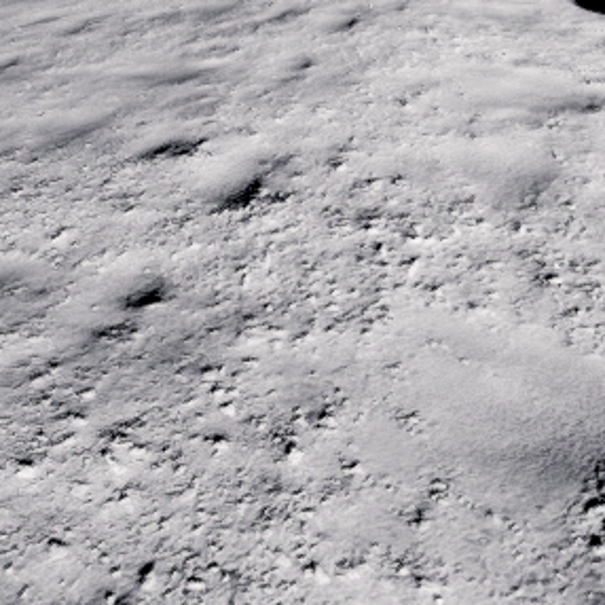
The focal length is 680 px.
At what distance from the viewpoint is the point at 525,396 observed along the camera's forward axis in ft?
12.4

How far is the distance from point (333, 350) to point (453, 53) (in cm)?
491

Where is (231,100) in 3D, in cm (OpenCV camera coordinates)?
(-73, -210, 672)

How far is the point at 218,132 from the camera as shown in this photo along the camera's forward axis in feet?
20.0

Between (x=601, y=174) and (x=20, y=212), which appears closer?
(x=20, y=212)

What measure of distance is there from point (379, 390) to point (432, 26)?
590 cm

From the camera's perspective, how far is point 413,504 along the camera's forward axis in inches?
126

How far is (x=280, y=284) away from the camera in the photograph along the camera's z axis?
4.48 metres

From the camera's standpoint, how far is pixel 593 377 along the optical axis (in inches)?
155

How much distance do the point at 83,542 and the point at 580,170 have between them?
4654mm

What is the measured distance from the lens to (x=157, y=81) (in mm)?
7373

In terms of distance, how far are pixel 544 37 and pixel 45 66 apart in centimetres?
625

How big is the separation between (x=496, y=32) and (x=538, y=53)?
0.76 metres

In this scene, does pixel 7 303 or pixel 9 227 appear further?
pixel 9 227

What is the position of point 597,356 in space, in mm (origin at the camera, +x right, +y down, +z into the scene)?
(1580, 244, 4074)

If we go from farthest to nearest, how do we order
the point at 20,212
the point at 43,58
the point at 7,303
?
the point at 43,58, the point at 20,212, the point at 7,303

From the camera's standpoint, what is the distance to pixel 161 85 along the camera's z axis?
725 centimetres

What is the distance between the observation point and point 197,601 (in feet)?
9.06

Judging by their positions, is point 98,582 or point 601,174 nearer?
point 98,582

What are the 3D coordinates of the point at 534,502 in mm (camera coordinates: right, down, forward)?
(958, 808, 3257)

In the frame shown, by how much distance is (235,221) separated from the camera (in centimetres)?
503

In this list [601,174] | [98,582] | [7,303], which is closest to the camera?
[98,582]

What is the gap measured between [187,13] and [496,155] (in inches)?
227
